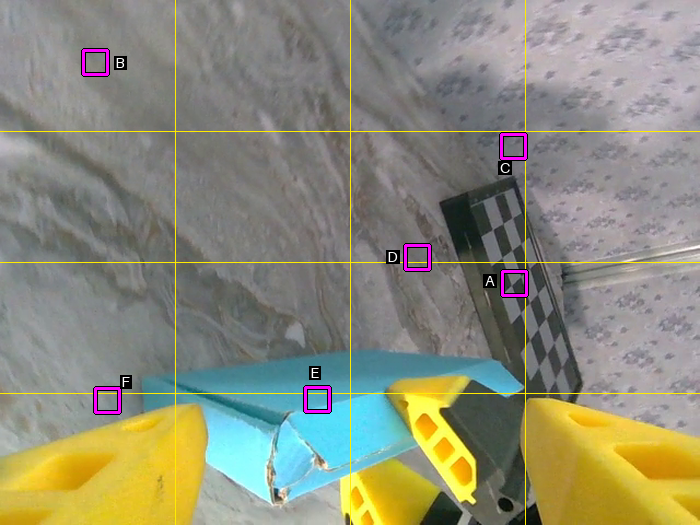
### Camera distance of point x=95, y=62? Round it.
28 cm.

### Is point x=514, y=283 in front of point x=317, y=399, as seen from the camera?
No.

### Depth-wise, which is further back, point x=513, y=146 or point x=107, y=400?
Point x=513, y=146.

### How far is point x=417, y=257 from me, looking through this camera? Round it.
50 cm.

